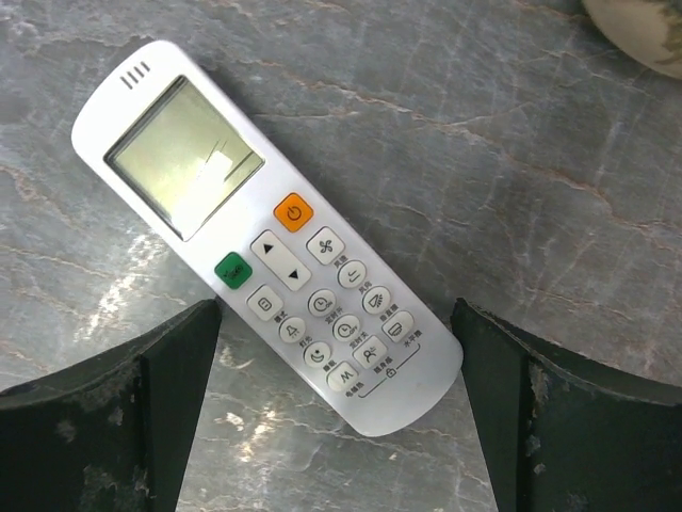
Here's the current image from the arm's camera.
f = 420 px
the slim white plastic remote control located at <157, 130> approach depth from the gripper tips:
1.2 in
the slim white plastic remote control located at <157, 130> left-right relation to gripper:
left
